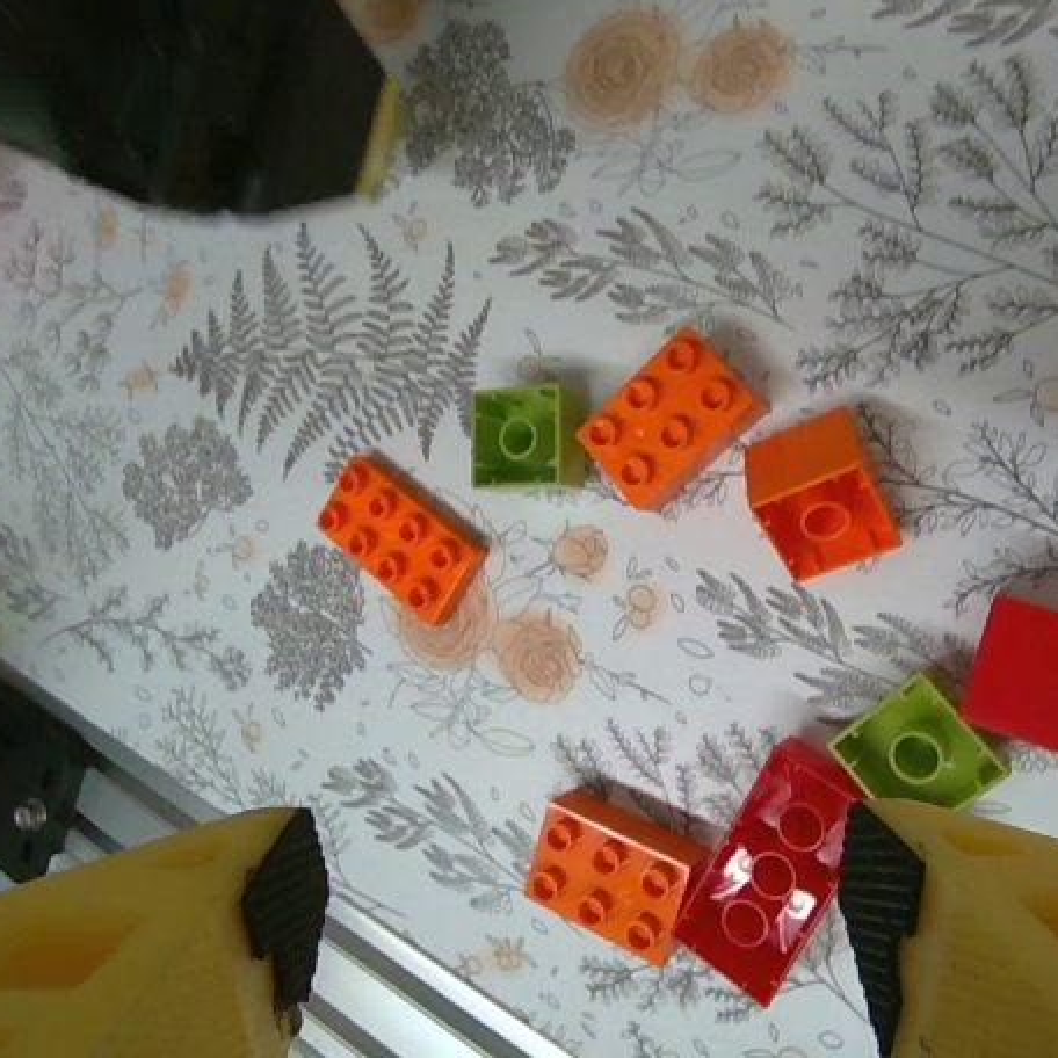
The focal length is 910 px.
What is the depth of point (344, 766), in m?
0.334
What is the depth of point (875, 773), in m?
0.236
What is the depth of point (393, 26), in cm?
34.5
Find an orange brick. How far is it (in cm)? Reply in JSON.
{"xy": [613, 875], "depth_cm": 26.6}
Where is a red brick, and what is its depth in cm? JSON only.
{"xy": [776, 871], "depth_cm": 24.4}
